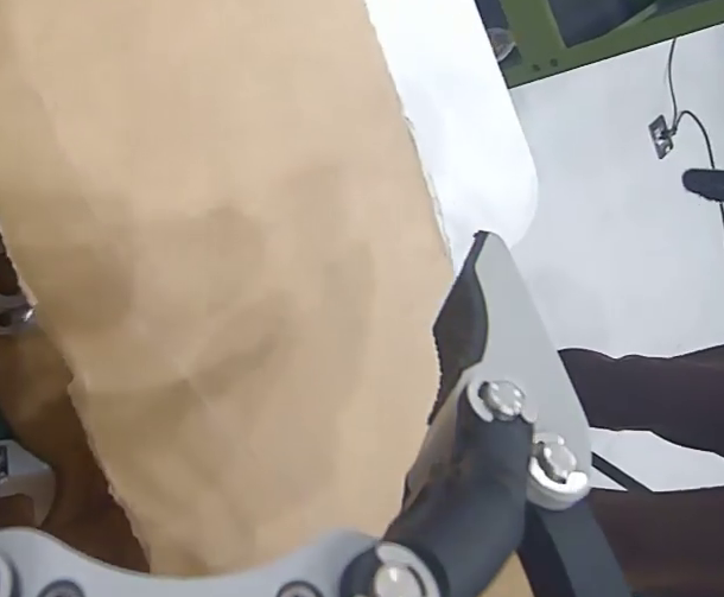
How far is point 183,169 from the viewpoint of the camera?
14.6 cm

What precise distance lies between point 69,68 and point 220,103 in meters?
0.042

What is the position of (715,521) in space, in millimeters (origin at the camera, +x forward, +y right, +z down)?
(865, 428, 272)

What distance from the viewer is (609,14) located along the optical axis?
3.320ft

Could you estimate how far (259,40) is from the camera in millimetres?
151

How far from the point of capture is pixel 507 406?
0.094 meters

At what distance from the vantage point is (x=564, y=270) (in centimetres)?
165.3

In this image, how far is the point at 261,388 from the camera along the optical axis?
6.52 inches

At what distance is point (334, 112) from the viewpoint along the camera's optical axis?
6.49 inches

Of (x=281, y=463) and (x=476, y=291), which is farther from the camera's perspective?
(x=281, y=463)

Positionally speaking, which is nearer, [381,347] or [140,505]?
[140,505]

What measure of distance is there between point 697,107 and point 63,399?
2392 millimetres

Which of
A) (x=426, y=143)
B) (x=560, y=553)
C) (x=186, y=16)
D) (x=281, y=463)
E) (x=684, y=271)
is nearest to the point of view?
(x=560, y=553)

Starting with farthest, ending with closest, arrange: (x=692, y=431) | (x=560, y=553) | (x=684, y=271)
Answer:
(x=684, y=271), (x=692, y=431), (x=560, y=553)

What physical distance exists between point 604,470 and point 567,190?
2.261 feet

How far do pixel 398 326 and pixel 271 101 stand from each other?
0.255ft

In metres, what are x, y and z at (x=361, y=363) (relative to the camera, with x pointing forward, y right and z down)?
(0.181, -0.001, 0.019)

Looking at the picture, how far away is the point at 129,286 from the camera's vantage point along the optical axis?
0.145m

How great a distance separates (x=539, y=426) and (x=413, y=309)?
0.092 metres

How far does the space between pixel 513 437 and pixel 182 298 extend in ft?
0.302

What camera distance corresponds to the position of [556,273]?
5.360ft

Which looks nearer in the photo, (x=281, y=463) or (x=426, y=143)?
(x=281, y=463)

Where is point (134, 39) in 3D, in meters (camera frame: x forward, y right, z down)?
(0.135, -0.057, -0.068)
